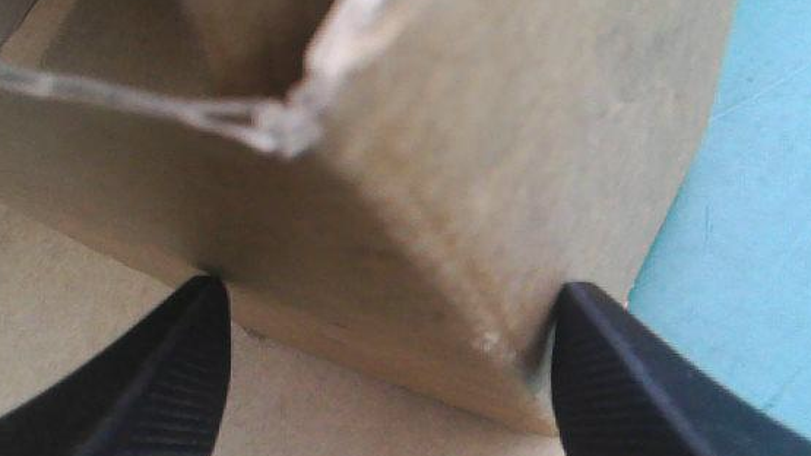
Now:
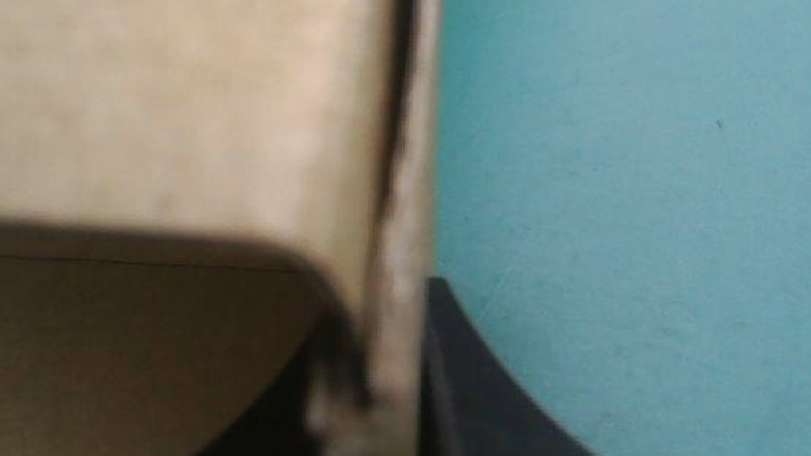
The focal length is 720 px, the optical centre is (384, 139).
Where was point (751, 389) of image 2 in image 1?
out of view
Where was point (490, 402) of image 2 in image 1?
on the gripper
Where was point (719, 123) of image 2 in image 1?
out of view
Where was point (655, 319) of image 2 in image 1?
out of view
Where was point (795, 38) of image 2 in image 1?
out of view
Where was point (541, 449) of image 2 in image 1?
on the gripper
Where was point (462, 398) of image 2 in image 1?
on the gripper
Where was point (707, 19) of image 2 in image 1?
out of view
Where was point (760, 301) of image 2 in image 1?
out of view
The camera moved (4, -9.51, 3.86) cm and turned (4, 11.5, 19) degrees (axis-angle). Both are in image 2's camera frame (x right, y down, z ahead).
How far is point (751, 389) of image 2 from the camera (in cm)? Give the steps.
In image 1: out of view, so can't triangulate
Depth ≈ 21.2 cm
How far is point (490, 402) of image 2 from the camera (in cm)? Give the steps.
In image 1: it moves with the camera, so can't triangulate
Depth ≈ 8.2 cm
